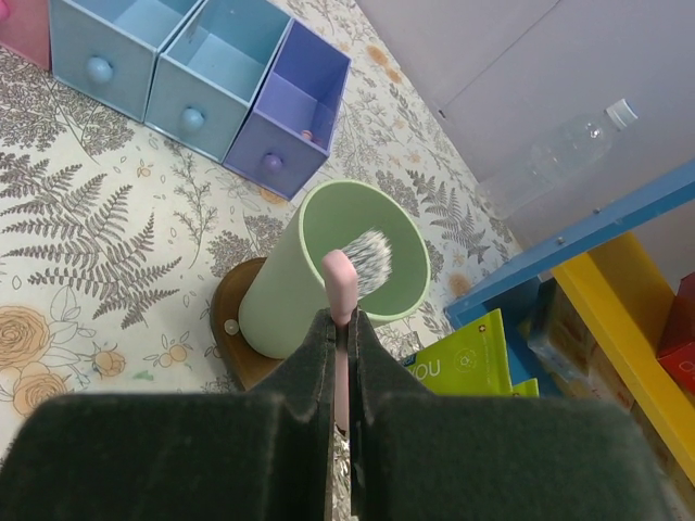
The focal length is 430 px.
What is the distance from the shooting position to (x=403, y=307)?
0.24 m

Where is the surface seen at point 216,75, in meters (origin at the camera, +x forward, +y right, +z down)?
(0.442, -0.137, -0.198)

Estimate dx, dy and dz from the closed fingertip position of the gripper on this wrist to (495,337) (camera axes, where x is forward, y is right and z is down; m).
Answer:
(0.076, 0.080, 0.019)

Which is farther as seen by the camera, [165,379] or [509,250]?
[509,250]

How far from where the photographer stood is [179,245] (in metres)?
0.34

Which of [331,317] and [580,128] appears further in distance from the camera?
[580,128]

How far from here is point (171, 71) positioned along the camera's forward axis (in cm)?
32.5

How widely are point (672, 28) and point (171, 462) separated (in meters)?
0.64

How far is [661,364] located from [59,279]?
19.76 inches

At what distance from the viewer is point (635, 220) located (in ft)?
1.06

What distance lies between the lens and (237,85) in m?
0.45

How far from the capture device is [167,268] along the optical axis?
329 mm

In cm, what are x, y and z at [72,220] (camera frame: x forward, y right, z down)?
(30.6, -20.0, -3.2)

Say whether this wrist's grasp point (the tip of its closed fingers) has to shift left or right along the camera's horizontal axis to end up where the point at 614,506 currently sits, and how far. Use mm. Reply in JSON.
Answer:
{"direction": "right", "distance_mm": 20}

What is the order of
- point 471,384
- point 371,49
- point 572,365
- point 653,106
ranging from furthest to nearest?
1. point 371,49
2. point 653,106
3. point 572,365
4. point 471,384

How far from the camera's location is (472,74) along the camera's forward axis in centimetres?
62.5

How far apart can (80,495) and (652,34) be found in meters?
0.65

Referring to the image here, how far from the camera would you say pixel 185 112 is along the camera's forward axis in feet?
1.15

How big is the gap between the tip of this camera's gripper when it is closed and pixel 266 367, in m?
0.18

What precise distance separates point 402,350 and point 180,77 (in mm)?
308

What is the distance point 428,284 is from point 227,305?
151 millimetres

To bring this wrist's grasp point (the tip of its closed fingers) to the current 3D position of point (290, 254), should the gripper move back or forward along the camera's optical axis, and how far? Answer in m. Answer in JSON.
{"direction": "forward", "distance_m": 0.071}

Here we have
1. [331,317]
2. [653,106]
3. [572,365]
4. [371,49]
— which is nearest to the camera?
[331,317]

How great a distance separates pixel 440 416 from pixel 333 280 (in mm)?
77

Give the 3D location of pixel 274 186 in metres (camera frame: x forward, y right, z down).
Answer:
(0.412, -0.071, -0.076)

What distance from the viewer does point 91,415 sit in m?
0.03

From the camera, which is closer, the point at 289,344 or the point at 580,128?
the point at 289,344
